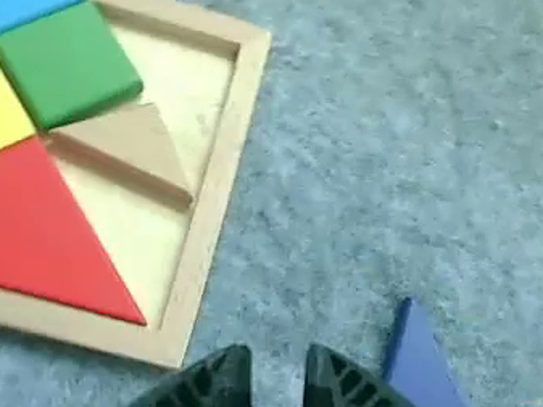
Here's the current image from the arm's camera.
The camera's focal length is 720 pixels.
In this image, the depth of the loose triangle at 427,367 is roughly 0.223 m.
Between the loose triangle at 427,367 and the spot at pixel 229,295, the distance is 0.066 m.
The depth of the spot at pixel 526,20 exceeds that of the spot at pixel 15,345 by 0.066 m.
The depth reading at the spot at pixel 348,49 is 0.261 m.
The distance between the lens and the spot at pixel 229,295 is 0.228 m.
